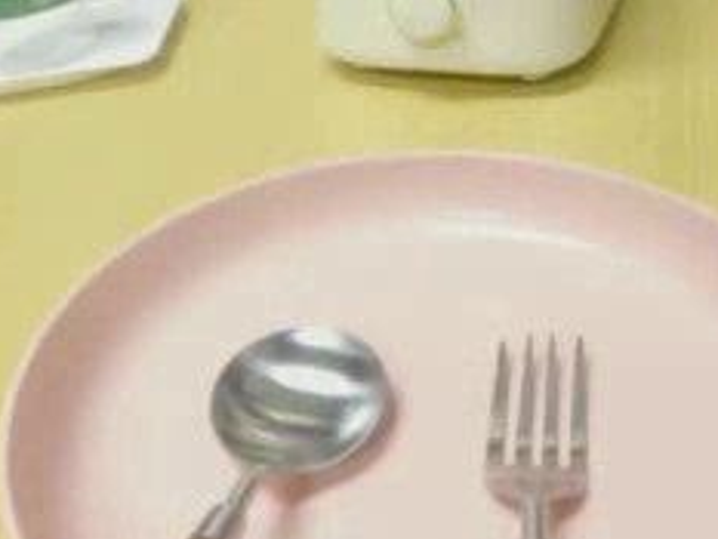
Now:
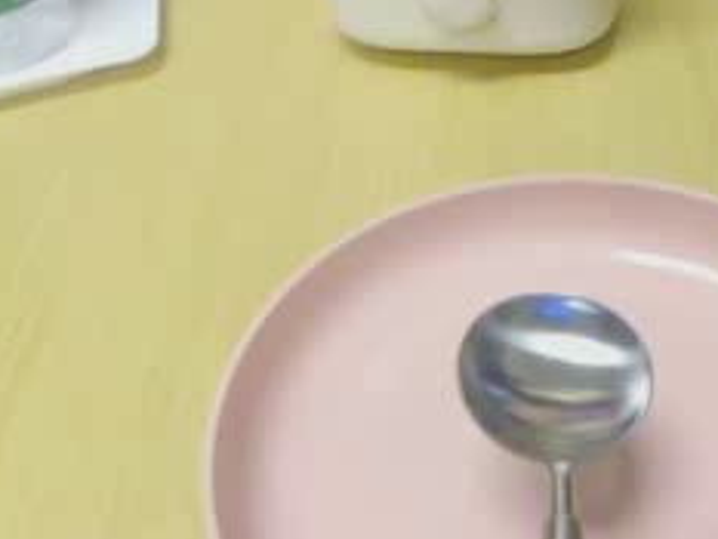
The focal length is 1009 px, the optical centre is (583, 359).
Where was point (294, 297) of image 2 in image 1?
[173, 240]
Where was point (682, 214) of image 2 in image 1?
[593, 196]
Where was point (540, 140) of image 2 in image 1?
[492, 149]
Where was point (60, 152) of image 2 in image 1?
[43, 139]
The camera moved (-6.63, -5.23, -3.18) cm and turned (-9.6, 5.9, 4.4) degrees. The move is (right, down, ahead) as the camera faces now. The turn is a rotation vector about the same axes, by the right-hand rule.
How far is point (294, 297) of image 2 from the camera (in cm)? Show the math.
Same point in image 1: (173, 240)
Lens distortion: too large to triangulate
Depth by eye ≈ 28.0 cm
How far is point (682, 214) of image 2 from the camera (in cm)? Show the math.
Same point in image 1: (593, 196)
Lens distortion: too large to triangulate
Depth by eye ≈ 32.3 cm
